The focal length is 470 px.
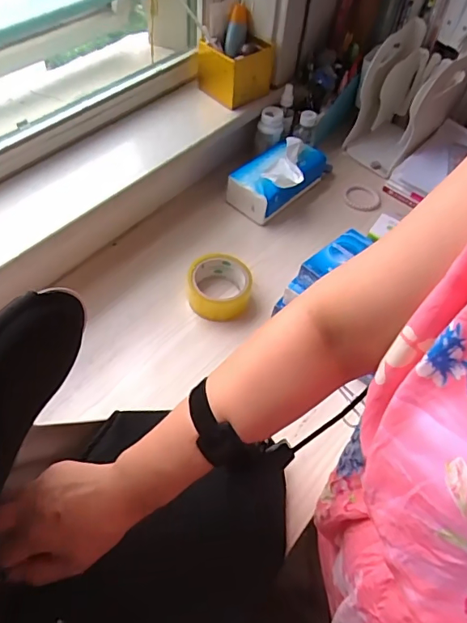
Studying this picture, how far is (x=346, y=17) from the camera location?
92.7 centimetres

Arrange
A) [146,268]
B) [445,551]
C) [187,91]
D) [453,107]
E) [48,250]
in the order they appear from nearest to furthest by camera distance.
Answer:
1. [445,551]
2. [48,250]
3. [146,268]
4. [187,91]
5. [453,107]

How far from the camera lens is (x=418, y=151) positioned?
954mm

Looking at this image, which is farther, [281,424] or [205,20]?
[205,20]

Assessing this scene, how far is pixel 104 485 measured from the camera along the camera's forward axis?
428mm

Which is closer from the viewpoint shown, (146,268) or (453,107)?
(146,268)

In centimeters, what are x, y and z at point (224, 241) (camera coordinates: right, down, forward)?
(-1.6, -12.3, 82.1)

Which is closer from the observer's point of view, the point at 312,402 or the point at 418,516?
the point at 418,516

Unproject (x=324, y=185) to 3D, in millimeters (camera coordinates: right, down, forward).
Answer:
(184, -255, 946)

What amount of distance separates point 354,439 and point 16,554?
1.058 ft

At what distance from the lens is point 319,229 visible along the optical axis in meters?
0.865

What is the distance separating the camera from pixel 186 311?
2.399ft

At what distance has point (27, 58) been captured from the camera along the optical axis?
0.937 metres

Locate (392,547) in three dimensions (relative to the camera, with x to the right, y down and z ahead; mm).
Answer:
(103, 153, 320)

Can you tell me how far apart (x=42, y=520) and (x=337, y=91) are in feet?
2.942

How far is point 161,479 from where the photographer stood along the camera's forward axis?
0.417 meters

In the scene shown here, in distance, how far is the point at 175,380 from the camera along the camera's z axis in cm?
66.2

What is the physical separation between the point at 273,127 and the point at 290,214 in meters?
0.172

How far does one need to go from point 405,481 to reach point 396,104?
3.144 ft

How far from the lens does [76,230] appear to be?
69.5cm

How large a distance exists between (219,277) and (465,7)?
67.3 cm

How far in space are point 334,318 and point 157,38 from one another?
3.228 ft

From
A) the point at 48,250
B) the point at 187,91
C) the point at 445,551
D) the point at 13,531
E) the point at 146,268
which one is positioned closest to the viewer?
the point at 445,551
